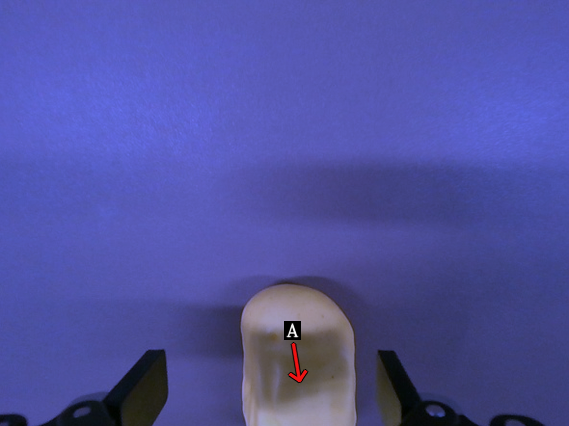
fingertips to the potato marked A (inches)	0.6
